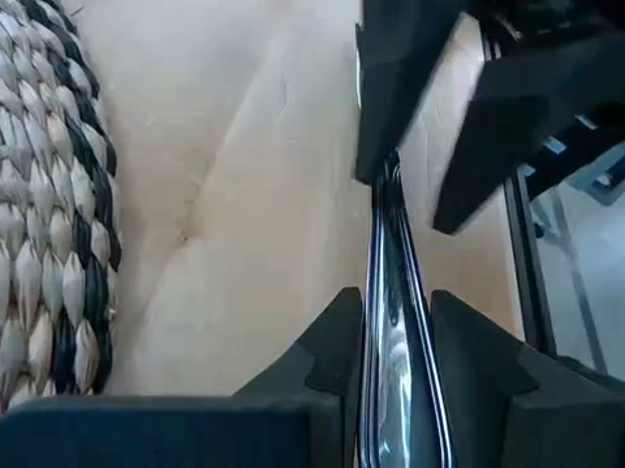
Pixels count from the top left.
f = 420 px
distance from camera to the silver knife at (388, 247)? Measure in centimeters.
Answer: 11.2 cm.
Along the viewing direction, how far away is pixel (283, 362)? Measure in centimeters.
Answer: 6.8 cm.
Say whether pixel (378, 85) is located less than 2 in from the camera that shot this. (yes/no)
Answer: No.
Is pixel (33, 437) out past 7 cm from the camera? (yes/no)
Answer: No.
